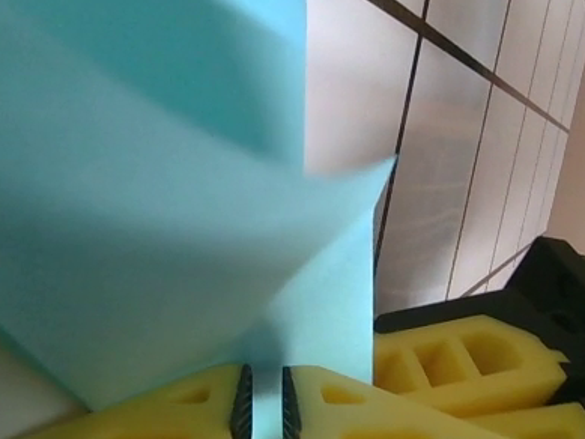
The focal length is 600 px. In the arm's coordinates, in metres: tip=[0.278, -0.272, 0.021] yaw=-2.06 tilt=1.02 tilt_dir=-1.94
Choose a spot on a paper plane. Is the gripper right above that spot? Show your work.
Paper plane: at (50, 110)
Where the gripper would land: (253, 386)
Offset right in the image ≈ -0.026 m
Offset up in the image ≈ 0.049 m
Image right, in the arm's axes = (cos(yaw), sin(yaw)) = (cos(-2.06), sin(-2.06)) = (-0.470, -0.883)
Image up, in the arm's axes = (-sin(yaw), cos(yaw)) = (0.883, -0.470)
Move = offset right × image right + offset up × image up = -0.026 × (-0.470, -0.883) + 0.049 × (0.883, -0.470) = (0.055, 0.000) m
Target = tip + move = (0.278, -0.272) + (0.055, 0.000) = (0.333, -0.272) m
Distance to move = √(0.055² + 0.000²) = 0.055 m
Lined up (within 0.02 m)? 0.055 ≥ 0.02, so no
